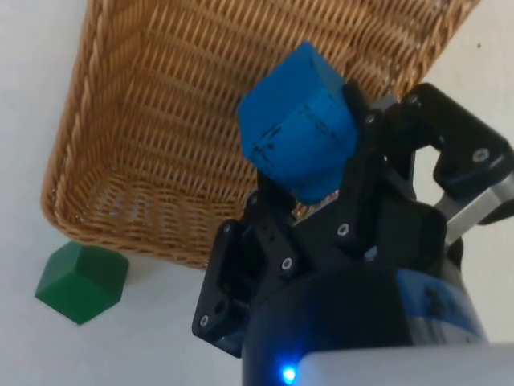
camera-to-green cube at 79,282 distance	40 centimeters
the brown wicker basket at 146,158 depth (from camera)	37 centimeters
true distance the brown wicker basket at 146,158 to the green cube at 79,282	12 centimeters
